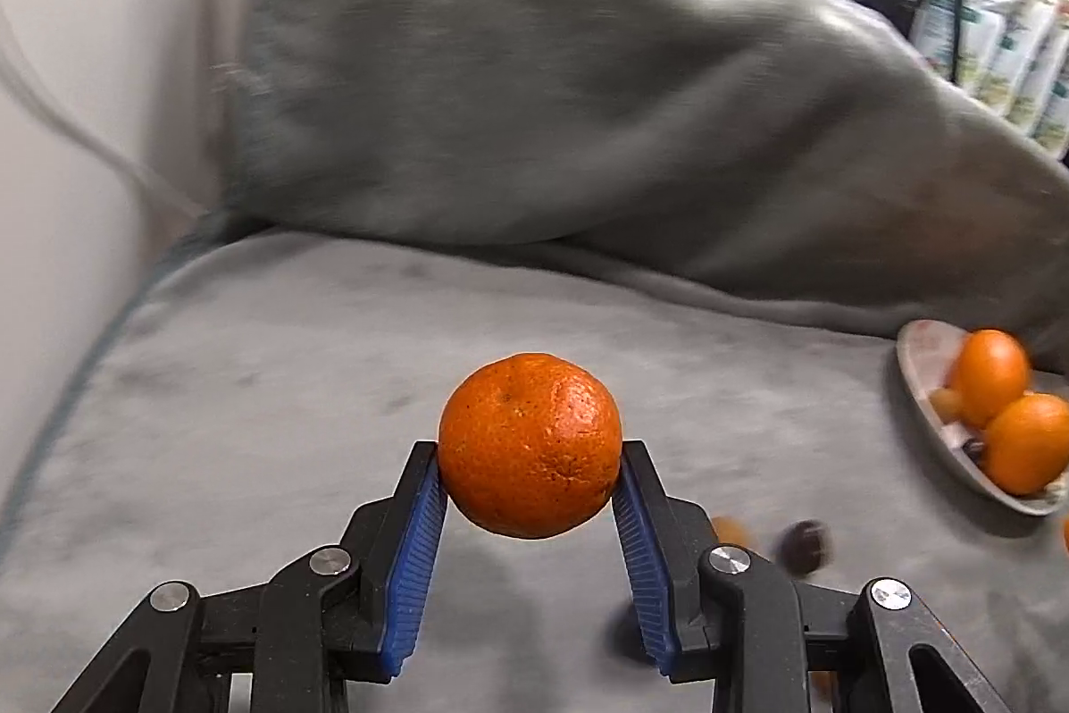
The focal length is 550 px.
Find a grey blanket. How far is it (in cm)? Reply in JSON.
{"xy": [641, 94], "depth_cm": 26.2}
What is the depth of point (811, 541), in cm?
19.5
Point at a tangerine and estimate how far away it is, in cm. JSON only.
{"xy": [528, 440], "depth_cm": 9.9}
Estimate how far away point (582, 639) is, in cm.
16.8
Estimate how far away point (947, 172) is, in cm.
27.7
